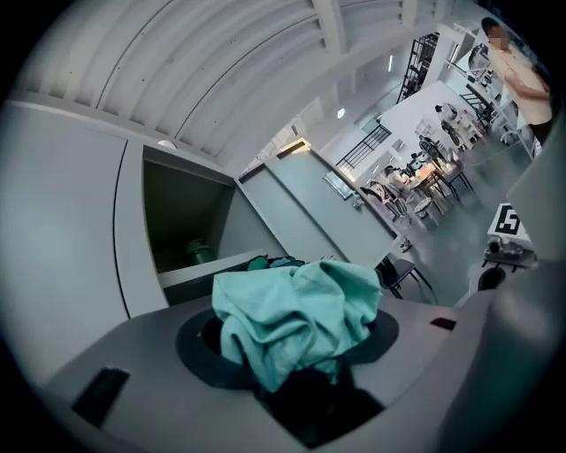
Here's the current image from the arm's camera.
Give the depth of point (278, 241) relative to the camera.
About 31.3 centimeters

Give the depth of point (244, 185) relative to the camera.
About 36.4 centimeters

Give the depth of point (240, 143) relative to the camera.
About 113.8 centimeters

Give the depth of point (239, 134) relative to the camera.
About 114.7 centimeters

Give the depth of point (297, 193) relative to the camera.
About 34.1 centimeters

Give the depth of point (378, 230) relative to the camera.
About 30.5 centimeters

